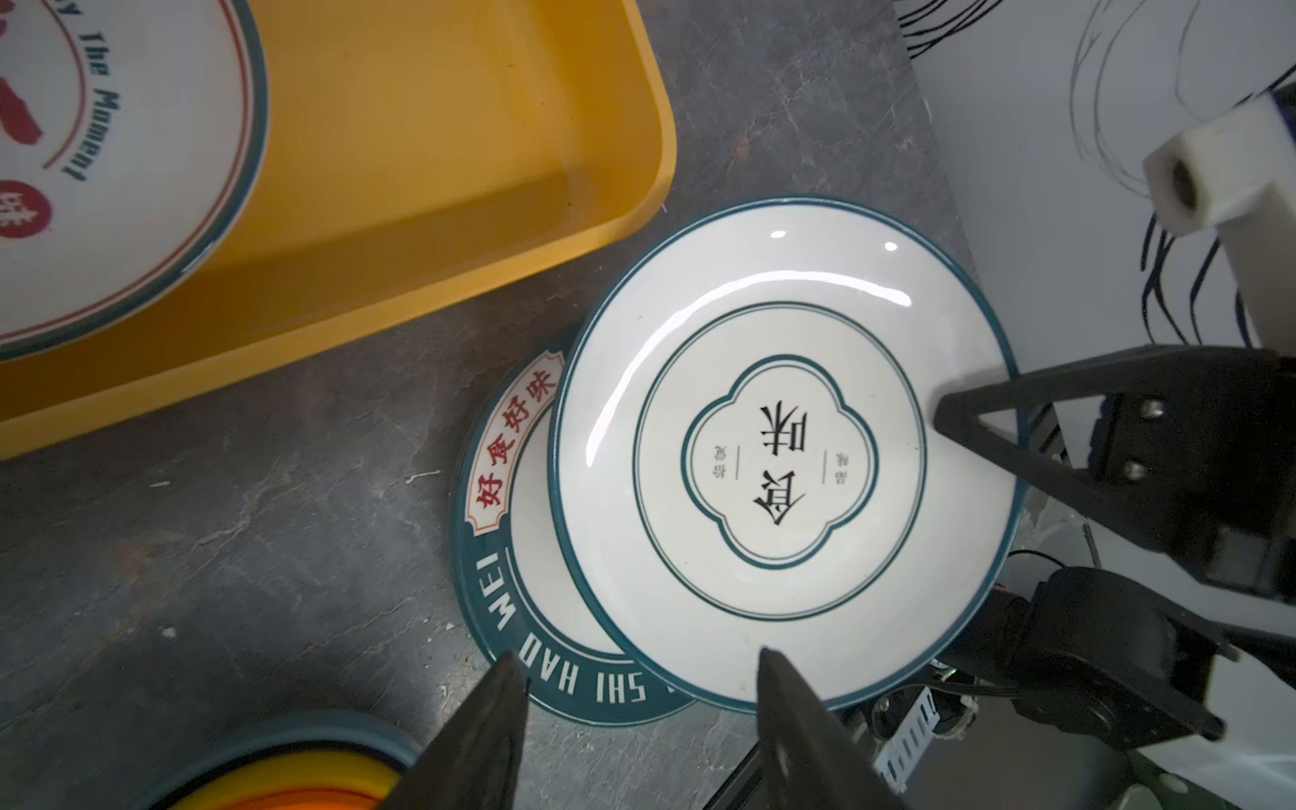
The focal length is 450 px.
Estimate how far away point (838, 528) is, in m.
0.205
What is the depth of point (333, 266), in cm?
20.1
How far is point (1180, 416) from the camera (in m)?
0.149
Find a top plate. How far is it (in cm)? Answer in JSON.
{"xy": [771, 510], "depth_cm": 20.3}
